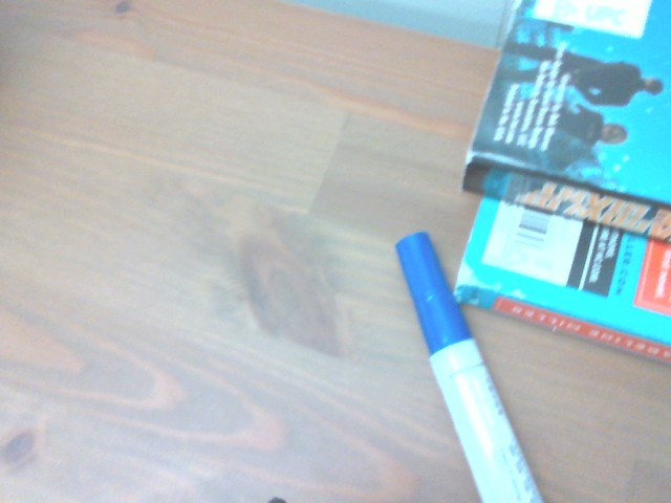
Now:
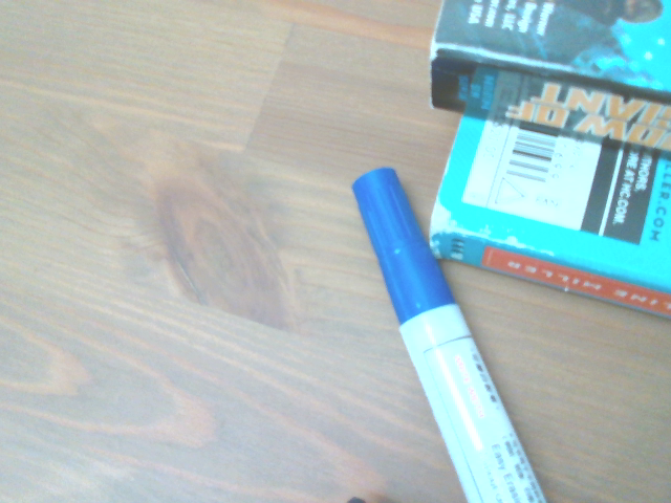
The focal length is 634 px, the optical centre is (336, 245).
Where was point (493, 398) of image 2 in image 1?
[500, 412]
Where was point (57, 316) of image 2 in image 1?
[162, 342]
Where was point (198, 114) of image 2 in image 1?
[272, 184]
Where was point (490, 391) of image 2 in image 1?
[498, 407]
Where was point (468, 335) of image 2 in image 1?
[482, 364]
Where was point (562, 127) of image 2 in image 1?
[555, 210]
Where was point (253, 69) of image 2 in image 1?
[315, 149]
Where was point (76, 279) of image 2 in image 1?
[176, 312]
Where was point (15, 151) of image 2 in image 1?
[126, 208]
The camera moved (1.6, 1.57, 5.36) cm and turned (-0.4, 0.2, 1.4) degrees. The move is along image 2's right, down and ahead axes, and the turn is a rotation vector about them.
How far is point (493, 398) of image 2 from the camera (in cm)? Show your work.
Match in image 1: (500, 412)
Lens distortion: small
Without the rotation = (500, 412) rotated by (0.4, -0.2, -1.4) degrees = (501, 403)
Shift in x = 501 − 493 = 8 px, too small to triangulate
Depth ≈ 16.0 cm
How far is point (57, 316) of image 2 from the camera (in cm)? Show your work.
Match in image 1: (162, 342)
Lens distortion: small
Without the rotation = (162, 342) rotated by (0.4, -0.2, -1.4) degrees = (162, 342)
Shift in x = 162 − 57 = 105 px
Pixels from centre = 162 − 336 = -174 px
Depth = (focal length × move right − pixels from centre × move ahead) / shift = (634 × 1.6 − (-174) × 5.36) / 105 = (1014.4 − (-932.64)) / 105 = 1947.04 / 105 = 18.5 cm
